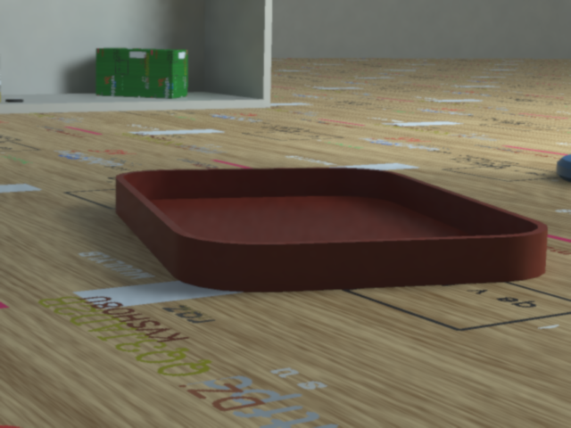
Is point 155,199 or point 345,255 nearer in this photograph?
point 345,255

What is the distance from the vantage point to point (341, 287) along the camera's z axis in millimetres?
602

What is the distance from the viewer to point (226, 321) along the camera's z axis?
53.4 centimetres

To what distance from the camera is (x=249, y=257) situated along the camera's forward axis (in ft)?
1.93

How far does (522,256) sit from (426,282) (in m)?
0.06

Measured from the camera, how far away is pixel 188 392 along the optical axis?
0.43 metres

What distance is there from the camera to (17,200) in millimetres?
871

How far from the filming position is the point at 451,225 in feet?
2.56

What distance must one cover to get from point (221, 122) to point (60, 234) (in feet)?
2.76

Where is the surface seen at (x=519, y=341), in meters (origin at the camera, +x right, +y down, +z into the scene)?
(0.101, 0.055, 0.510)

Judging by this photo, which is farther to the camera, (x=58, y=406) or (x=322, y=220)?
(x=322, y=220)

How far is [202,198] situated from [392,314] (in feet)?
1.14

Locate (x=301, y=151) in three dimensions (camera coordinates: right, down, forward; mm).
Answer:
(16, -66, 1244)

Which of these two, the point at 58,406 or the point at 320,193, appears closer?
the point at 58,406

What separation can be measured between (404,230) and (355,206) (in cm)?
10.0

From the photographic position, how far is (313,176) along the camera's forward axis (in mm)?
900

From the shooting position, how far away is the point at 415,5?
15.424ft
